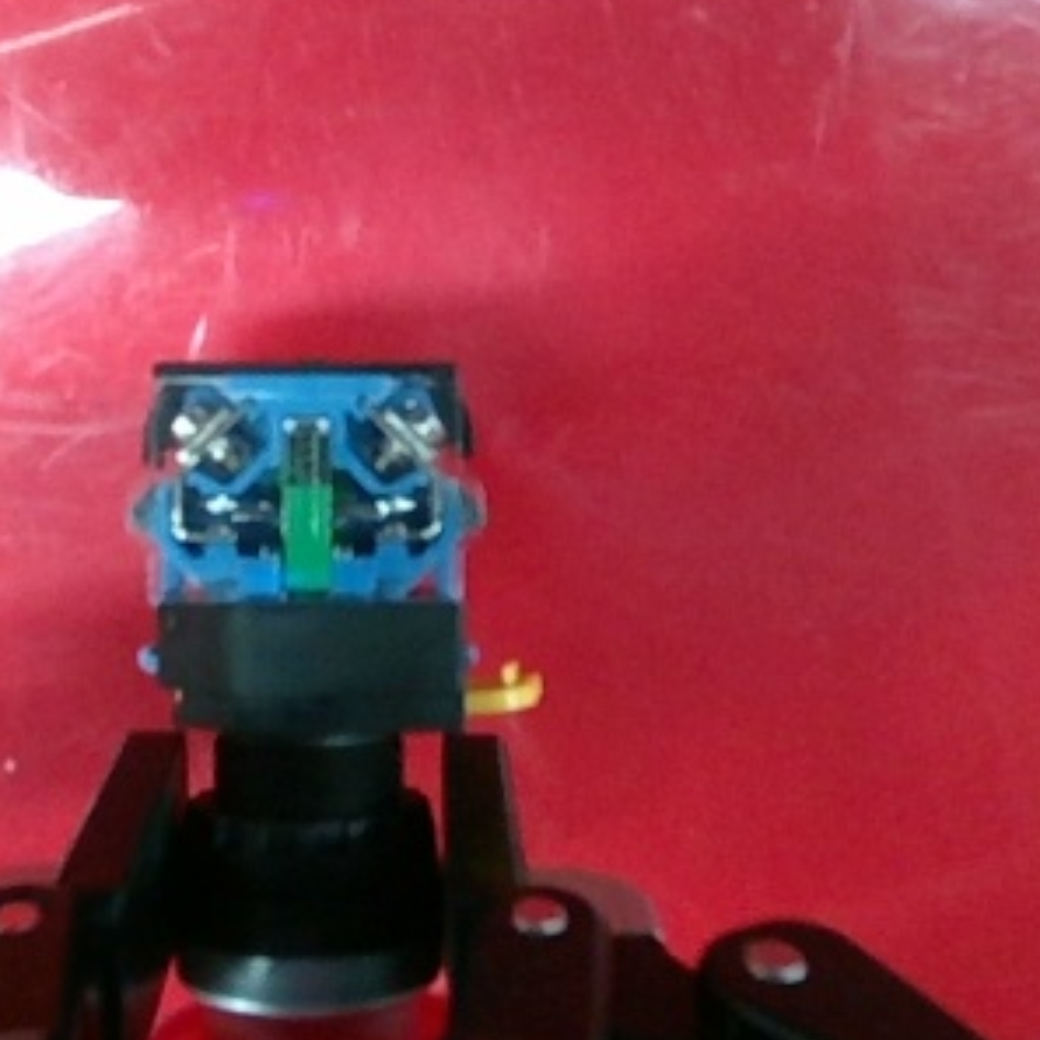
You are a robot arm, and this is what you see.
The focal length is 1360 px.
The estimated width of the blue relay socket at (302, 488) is 0.031 m.
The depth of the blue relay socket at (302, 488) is 0.136 m.
